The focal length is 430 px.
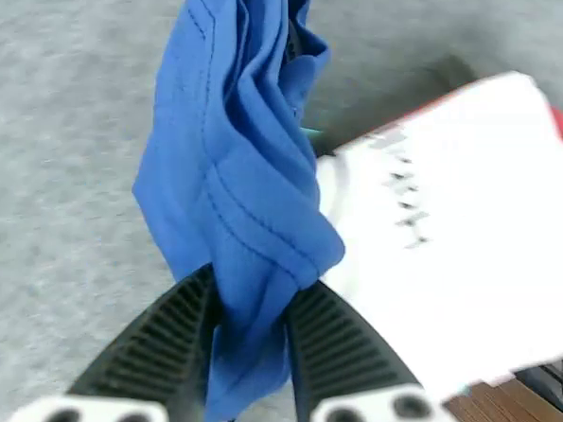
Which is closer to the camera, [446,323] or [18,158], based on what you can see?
[446,323]

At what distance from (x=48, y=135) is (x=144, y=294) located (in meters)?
0.122

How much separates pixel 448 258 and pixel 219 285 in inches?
4.53

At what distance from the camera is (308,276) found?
117 millimetres

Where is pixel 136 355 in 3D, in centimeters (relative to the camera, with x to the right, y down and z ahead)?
(-3.0, 3.0, 9.0)

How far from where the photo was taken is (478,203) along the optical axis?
191mm

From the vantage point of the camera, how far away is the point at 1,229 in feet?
0.951

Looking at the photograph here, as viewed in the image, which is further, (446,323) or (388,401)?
(446,323)

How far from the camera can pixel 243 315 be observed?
121mm

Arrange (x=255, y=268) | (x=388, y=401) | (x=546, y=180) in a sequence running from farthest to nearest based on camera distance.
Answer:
(x=546, y=180) > (x=255, y=268) > (x=388, y=401)

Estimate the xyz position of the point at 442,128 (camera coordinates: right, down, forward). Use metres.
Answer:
(0.073, -0.038, 0.198)

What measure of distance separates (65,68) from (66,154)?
0.182 feet

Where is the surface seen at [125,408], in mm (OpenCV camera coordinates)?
(-27, 34, 75)

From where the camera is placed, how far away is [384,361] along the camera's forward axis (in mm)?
90

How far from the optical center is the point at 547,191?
0.623 feet

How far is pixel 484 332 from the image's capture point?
0.635 feet

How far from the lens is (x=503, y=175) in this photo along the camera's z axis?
0.628 ft

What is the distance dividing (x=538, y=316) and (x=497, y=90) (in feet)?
0.337

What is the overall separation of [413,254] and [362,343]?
105 millimetres

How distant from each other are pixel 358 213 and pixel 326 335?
103 millimetres

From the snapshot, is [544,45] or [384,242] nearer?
[384,242]

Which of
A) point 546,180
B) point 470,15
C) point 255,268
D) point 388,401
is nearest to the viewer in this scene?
point 388,401

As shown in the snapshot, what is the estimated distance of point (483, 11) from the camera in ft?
0.863
